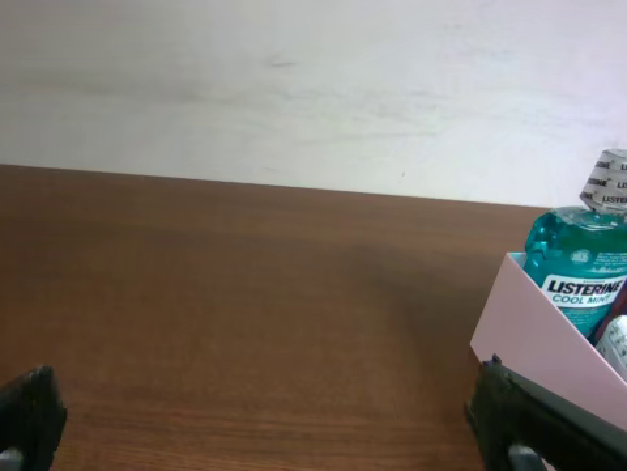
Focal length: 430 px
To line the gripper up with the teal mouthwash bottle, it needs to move 20.2 cm right.
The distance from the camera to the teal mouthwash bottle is 26.3 cm.
